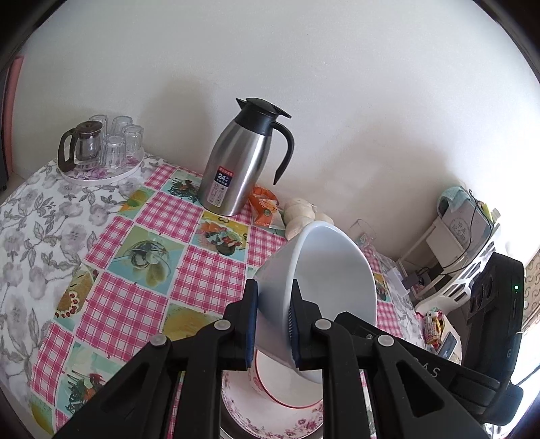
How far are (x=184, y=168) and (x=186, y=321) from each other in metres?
0.47

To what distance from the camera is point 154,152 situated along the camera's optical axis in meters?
0.54

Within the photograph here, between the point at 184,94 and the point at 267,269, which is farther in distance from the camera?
the point at 184,94

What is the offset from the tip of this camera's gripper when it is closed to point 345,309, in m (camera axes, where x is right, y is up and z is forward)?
(0.069, -0.035, 0.040)

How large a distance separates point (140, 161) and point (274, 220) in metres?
0.40

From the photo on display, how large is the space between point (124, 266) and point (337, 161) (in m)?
0.60

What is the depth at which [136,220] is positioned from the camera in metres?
0.35

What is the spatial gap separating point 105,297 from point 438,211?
3.395ft

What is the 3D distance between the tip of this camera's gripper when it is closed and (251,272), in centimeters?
28.5

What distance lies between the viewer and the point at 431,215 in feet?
2.27

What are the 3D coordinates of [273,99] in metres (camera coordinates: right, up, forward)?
(0.011, 0.351, 0.467)

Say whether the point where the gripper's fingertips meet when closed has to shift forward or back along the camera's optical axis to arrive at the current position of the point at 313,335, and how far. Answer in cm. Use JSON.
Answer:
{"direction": "back", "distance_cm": 5.6}

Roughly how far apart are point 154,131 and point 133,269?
43.6 cm

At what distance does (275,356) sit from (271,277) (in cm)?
4.5

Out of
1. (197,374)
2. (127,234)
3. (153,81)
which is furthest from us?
(153,81)

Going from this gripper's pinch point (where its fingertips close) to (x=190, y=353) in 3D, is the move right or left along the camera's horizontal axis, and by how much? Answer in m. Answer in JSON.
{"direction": "left", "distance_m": 0.027}

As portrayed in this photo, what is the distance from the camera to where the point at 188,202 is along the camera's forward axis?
469mm

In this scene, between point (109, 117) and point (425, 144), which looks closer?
point (109, 117)

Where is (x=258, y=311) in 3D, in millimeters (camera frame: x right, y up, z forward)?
(-6, -44, 110)

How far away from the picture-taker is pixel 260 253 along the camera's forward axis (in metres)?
0.46

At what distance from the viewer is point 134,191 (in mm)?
406

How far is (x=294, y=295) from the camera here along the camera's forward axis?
0.328 ft

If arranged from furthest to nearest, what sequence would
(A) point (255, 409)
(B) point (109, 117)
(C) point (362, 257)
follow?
(B) point (109, 117)
(A) point (255, 409)
(C) point (362, 257)

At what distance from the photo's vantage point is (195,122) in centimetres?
49.8

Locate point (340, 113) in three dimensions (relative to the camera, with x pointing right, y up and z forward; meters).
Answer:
(0.197, 0.329, 0.484)

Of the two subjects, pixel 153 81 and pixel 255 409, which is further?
pixel 153 81

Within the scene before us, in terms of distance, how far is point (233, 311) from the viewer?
8.9 cm
